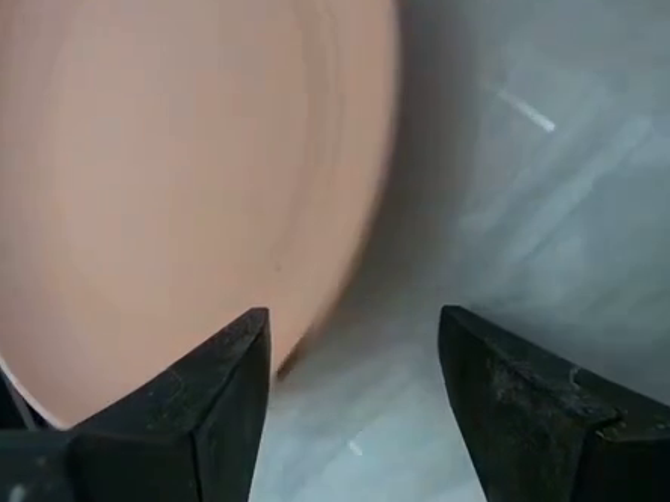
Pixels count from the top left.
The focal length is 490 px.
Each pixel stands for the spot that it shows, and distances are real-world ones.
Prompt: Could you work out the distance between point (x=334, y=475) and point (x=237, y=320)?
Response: 2.3 inches.

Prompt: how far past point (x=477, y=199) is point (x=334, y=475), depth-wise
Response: 0.9 inches.

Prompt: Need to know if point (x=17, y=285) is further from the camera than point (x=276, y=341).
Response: Yes.

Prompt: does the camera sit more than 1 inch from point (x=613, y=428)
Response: Yes.

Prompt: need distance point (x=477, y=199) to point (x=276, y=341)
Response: 2.2 inches.

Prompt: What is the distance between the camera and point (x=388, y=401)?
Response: 4.7 inches.

